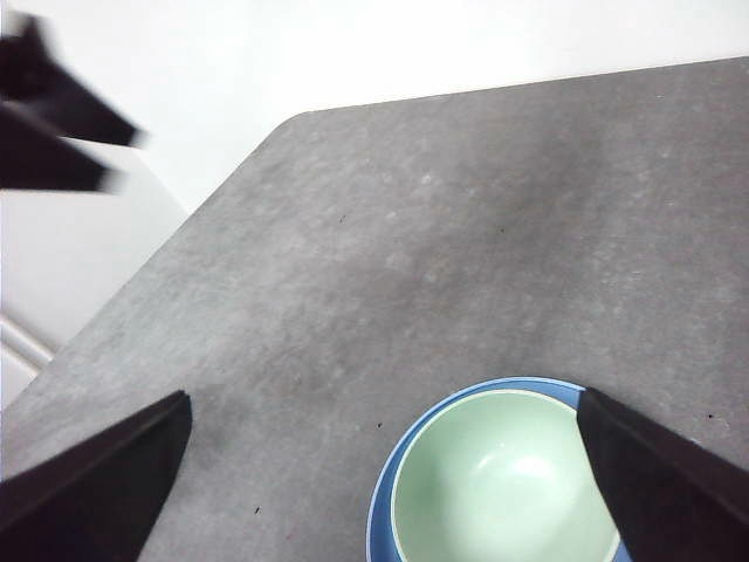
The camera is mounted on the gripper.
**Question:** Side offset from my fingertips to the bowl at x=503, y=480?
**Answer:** Probably 3.3 inches right.

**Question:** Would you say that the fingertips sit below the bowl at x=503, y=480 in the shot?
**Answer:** No.

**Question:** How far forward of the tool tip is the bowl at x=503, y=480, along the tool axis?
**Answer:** That'd be 7.5 inches.

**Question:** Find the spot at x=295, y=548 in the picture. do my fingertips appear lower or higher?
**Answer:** In the picture, the fingertips appear higher than the spot at x=295, y=548.

